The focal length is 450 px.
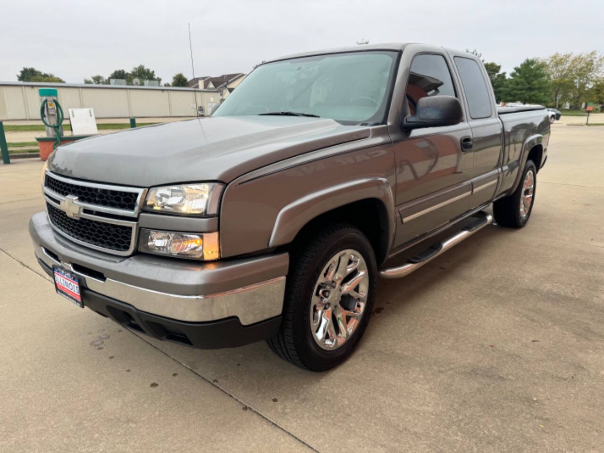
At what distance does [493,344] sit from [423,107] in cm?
150

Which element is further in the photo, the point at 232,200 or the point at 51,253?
the point at 51,253

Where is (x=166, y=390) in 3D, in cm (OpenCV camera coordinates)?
(-71, 87, 237)

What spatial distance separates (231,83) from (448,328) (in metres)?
58.0

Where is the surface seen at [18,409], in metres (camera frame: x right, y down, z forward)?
(-1.40, 0.91, 2.22)

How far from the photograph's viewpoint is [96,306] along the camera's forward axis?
219cm

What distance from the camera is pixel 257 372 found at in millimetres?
2529

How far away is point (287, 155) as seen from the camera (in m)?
2.09

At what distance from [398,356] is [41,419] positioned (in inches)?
74.3

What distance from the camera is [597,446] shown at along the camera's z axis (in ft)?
6.30

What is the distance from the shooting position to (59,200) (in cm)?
240

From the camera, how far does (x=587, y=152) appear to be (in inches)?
518

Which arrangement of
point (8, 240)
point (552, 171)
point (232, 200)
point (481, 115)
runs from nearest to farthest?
point (232, 200) → point (481, 115) → point (8, 240) → point (552, 171)

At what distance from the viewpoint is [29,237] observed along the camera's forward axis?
489cm

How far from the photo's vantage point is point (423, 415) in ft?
6.98

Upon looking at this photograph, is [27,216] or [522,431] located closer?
[522,431]

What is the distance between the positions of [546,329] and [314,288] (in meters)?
1.70

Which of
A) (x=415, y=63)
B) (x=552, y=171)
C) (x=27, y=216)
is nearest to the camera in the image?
(x=415, y=63)

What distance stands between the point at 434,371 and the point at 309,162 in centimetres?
134

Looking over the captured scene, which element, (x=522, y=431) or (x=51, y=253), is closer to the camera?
(x=522, y=431)

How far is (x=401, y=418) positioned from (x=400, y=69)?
213cm

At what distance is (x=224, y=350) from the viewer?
2.77 metres

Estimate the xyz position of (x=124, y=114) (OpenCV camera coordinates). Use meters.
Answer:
(-16.38, -10.32, 41.41)
